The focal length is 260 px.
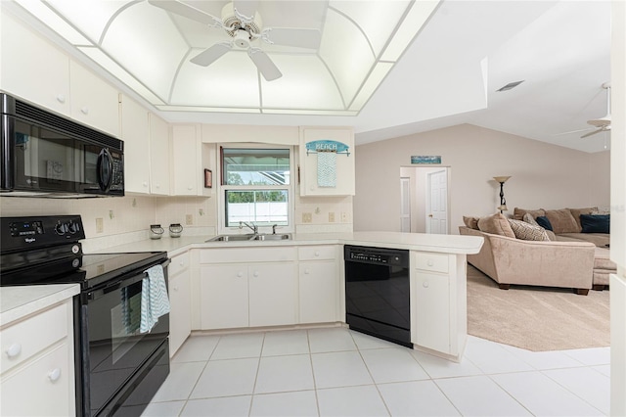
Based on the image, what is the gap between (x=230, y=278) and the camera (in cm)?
237

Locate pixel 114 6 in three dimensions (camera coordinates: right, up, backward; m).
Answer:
(-1.26, 1.28, -1.64)

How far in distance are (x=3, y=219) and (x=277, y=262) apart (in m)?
1.71

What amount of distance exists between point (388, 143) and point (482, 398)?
4.54 metres

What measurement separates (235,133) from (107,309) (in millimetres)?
2016

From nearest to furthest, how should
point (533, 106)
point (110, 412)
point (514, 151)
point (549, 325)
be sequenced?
1. point (110, 412)
2. point (549, 325)
3. point (533, 106)
4. point (514, 151)

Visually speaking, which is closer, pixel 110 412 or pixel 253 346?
pixel 110 412

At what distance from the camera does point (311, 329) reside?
248 centimetres

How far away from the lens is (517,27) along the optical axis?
6.30 ft

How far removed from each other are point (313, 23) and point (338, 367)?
2.57m

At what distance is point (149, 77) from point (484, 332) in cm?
364

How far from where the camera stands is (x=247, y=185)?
309cm

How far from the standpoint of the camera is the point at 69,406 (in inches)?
41.2

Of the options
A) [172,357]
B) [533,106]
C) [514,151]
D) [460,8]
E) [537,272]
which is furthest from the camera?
[514,151]

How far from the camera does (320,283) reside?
2449 mm

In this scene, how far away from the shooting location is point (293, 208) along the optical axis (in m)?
3.10

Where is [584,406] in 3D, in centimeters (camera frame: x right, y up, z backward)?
(159, -116, -151)

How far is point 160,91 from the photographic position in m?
2.23

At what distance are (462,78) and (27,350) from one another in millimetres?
3663

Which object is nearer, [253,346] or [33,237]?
[33,237]

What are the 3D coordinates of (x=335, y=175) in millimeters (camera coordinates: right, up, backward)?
(243, 362, -2846)

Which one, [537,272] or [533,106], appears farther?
[533,106]

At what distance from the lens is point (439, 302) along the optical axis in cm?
195
